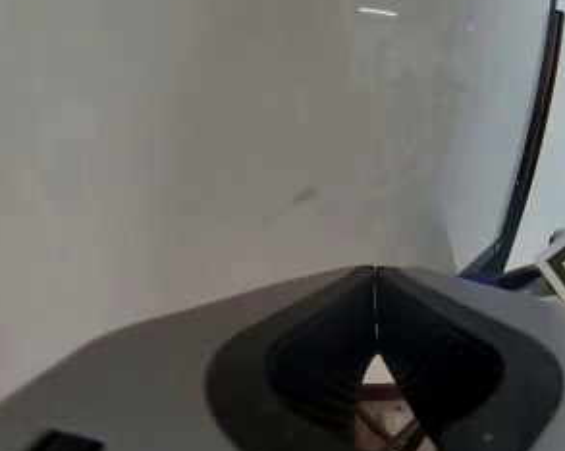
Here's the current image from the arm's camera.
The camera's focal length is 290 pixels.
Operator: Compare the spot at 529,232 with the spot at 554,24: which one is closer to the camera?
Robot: the spot at 554,24
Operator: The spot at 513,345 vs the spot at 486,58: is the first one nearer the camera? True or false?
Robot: true
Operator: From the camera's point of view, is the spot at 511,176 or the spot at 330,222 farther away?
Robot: the spot at 511,176
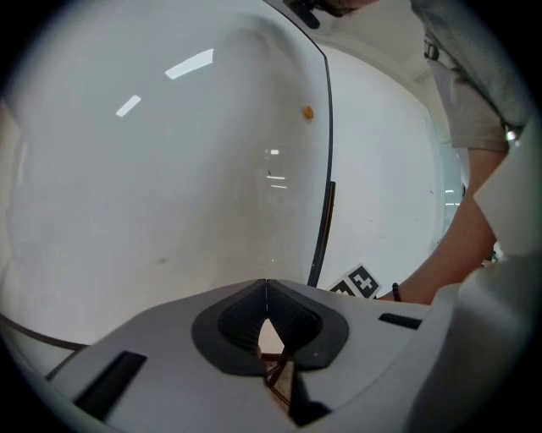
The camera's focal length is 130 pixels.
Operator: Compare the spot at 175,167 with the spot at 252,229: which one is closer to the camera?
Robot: the spot at 175,167
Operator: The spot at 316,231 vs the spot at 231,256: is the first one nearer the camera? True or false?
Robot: false
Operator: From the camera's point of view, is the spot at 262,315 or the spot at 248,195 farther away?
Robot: the spot at 248,195
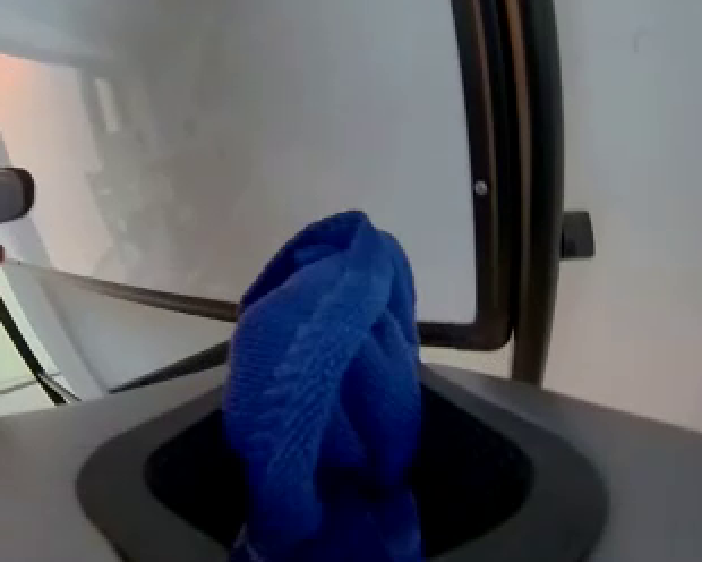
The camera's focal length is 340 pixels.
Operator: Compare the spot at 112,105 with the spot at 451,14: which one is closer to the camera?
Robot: the spot at 451,14
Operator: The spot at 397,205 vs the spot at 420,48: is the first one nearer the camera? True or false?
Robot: false
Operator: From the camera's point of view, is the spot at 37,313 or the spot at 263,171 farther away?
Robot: the spot at 37,313
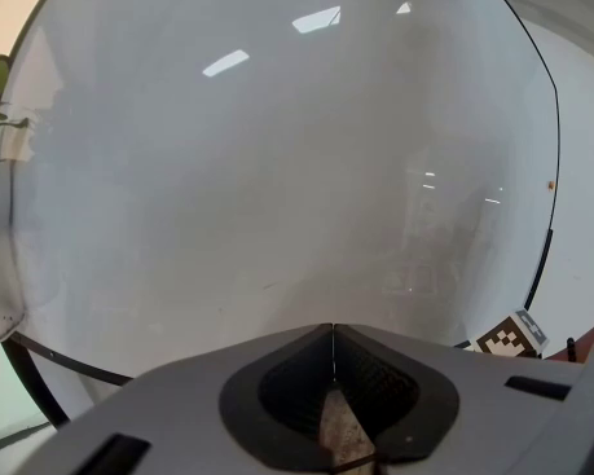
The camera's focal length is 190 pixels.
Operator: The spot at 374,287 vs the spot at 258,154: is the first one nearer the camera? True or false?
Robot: false
